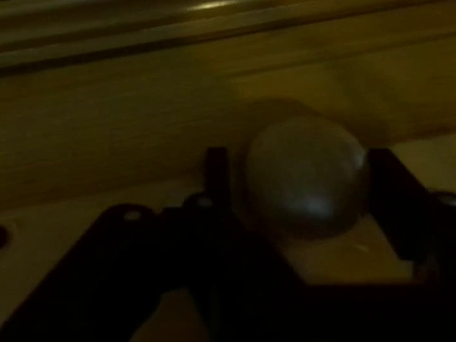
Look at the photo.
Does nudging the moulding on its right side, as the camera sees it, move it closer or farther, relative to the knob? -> farther
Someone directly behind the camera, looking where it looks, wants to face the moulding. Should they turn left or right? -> left
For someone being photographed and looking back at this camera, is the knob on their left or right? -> left
